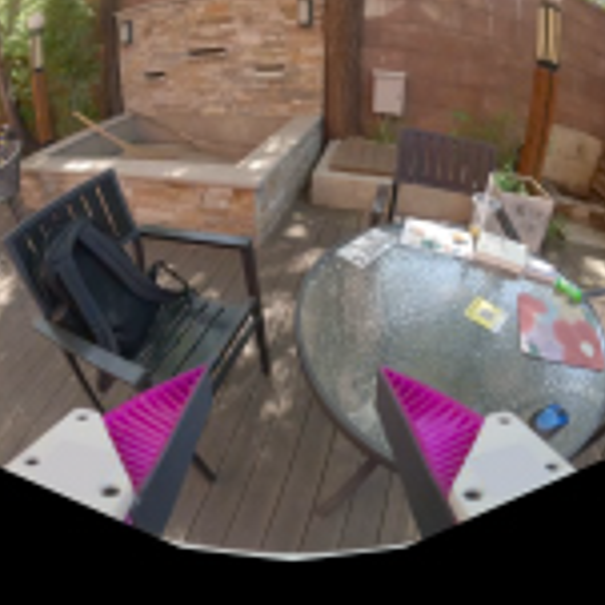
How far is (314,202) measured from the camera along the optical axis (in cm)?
262.2

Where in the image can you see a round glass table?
[406,298]

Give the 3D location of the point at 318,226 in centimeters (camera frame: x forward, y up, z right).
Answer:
(239.7, 52.5, 11.3)

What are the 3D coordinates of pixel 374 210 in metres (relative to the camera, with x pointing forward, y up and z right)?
(1.217, 0.326, 0.263)

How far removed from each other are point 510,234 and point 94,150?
12.533 feet

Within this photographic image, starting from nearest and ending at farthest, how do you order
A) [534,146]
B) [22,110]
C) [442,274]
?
1. [442,274]
2. [534,146]
3. [22,110]

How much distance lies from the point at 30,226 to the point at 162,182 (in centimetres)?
139.3

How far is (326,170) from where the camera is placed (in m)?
2.507

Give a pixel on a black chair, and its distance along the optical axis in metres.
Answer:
[202,334], 1.078 metres

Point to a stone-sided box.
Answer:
[186,166]

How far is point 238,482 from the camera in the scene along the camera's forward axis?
111.4cm

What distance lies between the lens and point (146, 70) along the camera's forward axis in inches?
123.93

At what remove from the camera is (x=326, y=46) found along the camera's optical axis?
2629 mm

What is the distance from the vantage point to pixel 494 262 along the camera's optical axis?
0.836 metres

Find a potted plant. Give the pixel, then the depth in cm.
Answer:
(514,206), 177.4 cm

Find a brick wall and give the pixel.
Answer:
[446, 38]

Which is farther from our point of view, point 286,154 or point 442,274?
point 286,154

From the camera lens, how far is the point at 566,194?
2809 millimetres

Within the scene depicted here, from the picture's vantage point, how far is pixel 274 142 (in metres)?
2.441

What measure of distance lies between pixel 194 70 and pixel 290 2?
4.357 ft

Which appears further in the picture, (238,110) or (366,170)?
(238,110)

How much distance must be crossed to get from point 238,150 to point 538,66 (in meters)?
3.141
